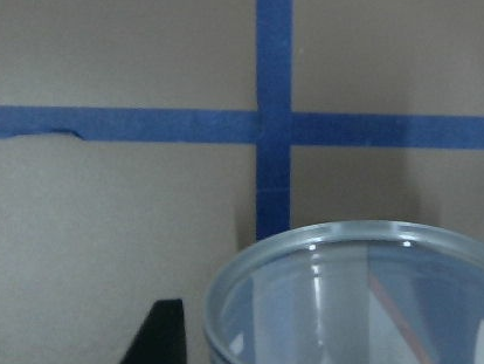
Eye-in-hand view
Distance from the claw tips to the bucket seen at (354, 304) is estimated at 0.003 m.
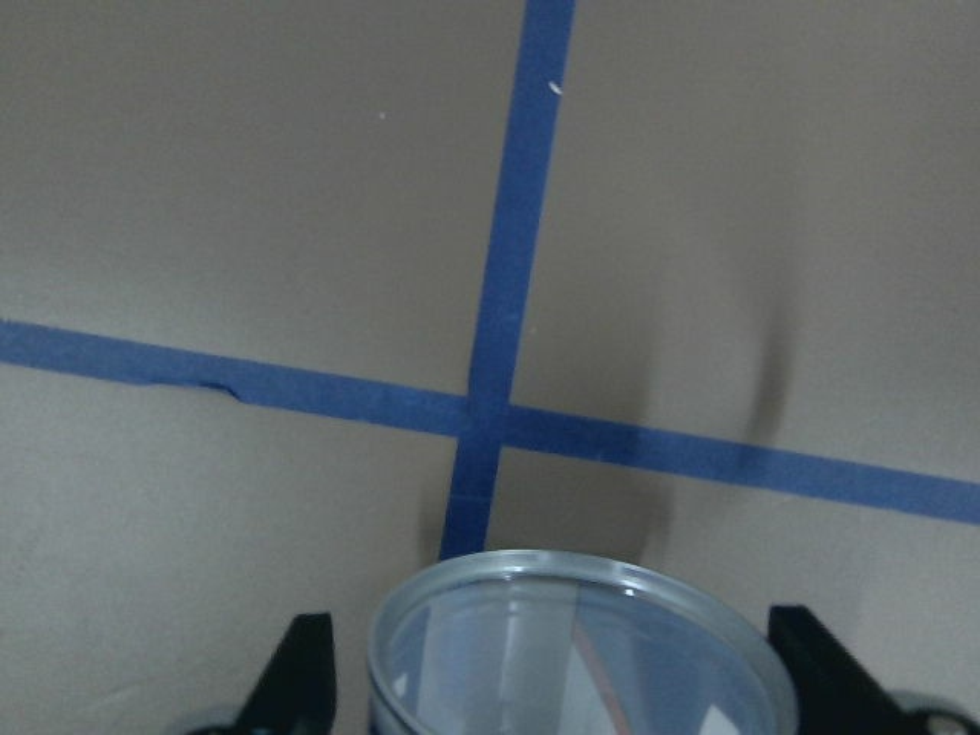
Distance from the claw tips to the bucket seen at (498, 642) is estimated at 0.012 m.
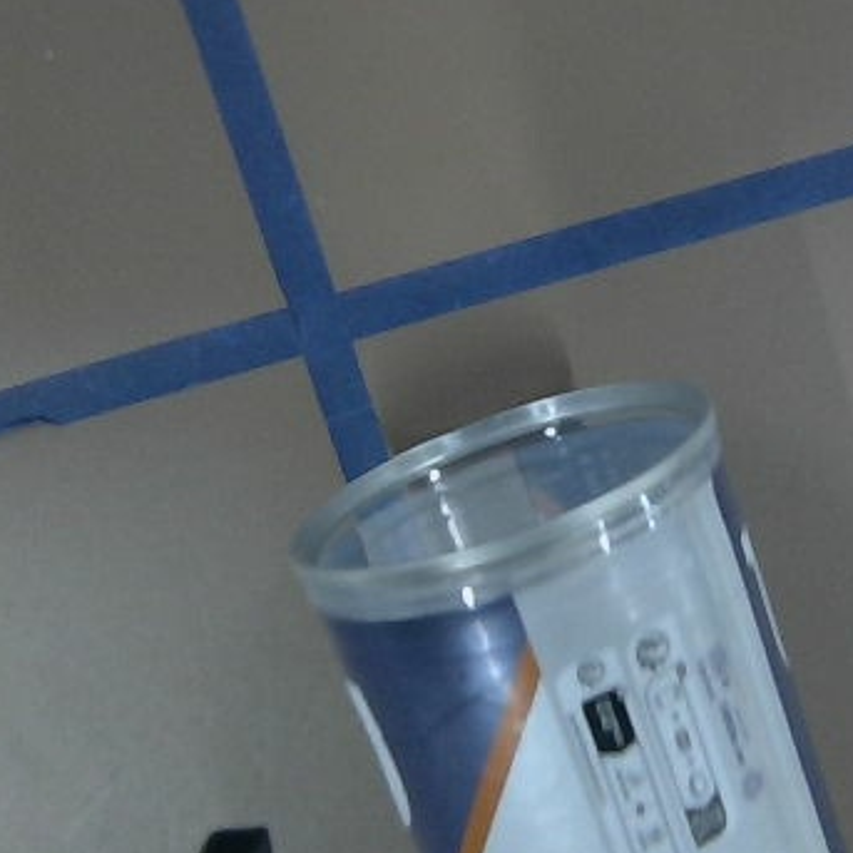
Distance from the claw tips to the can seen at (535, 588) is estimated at 0.038 m.
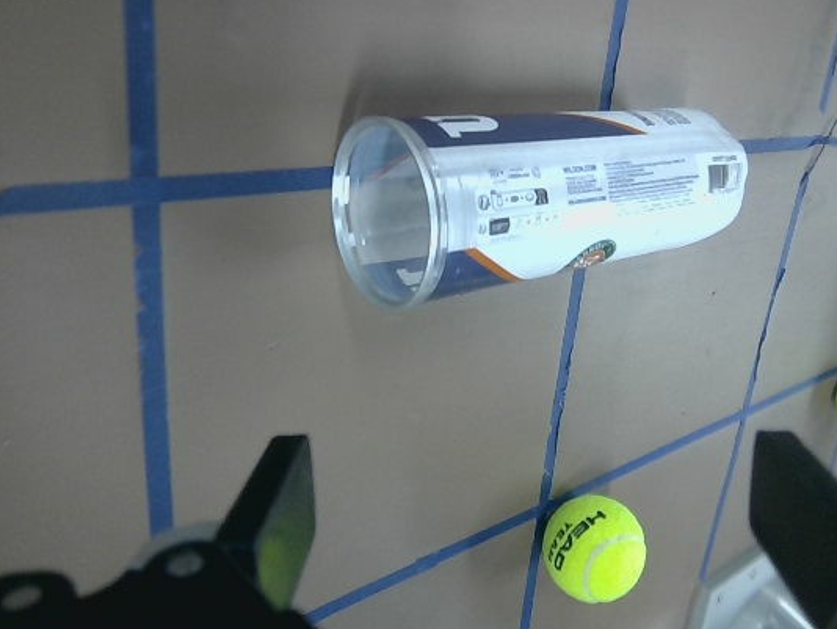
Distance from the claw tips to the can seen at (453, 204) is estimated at 0.123 m.
